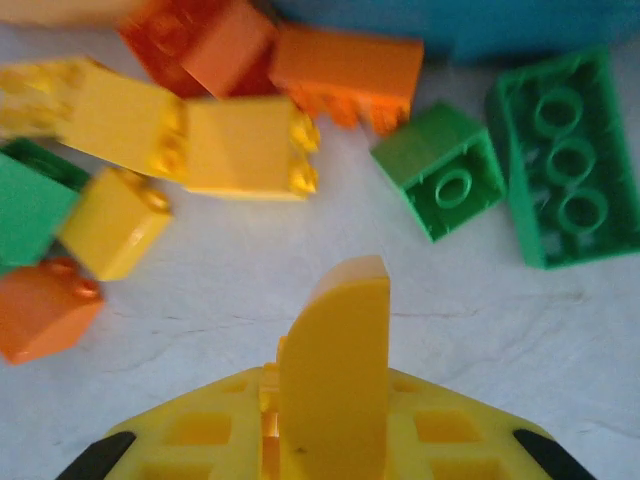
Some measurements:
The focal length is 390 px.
Query: Let me know the depth of the spot at (x=304, y=76).
Result: 129 millimeters
Query: Let me know how far beyond the spot at (x=575, y=222) the spot at (x=471, y=385) sits along the viewing direction.
Result: 25 millimeters
Query: Along the viewing direction, how far away is the spot at (x=579, y=357)?
Result: 141 millimeters
Query: How far from the camera would you say the spot at (x=576, y=275) is?
Result: 142 millimeters
Query: Estimate the camera's range to the spot at (x=288, y=20).
Result: 131 millimeters
